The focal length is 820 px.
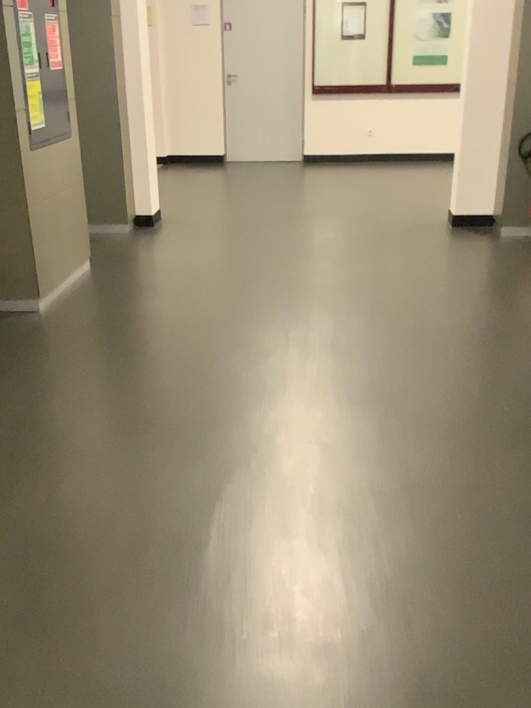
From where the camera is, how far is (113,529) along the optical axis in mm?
2582

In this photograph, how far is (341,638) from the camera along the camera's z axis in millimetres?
2089

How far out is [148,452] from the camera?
3069mm

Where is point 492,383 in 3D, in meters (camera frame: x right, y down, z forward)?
(1.01, 0.13, 3.66)

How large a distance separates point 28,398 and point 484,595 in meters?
2.15

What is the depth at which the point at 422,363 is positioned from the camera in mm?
3878

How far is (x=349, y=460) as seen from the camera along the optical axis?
299cm

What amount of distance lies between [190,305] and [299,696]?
10.2 feet

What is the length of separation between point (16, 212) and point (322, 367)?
6.38ft

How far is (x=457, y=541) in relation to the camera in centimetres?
251

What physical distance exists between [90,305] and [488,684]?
3440 millimetres

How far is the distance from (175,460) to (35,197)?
7.50ft

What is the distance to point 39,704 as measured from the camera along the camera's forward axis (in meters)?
1.87

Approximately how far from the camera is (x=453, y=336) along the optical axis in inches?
167

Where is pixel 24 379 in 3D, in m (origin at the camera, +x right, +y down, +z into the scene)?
(-1.12, 0.12, 3.77)

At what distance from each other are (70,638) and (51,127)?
3578 mm

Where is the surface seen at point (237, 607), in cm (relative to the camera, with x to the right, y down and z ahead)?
(-8, 69, 221)

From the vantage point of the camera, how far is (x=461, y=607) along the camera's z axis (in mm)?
2213
